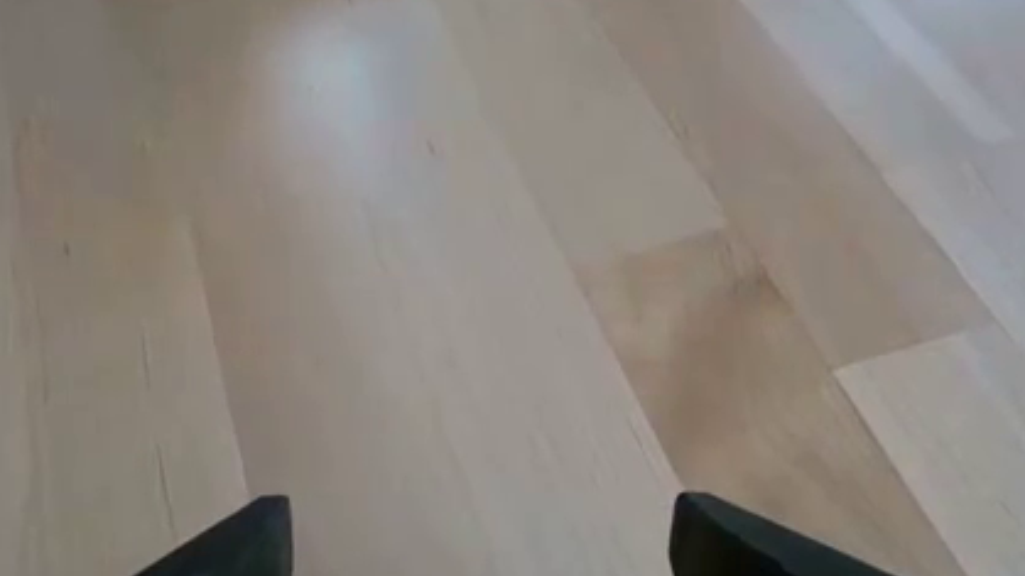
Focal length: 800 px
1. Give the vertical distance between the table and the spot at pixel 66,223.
Approx. 0.0 centimetres
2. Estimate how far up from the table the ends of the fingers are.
Approx. 6.2 centimetres
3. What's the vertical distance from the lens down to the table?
Approx. 16.7 centimetres
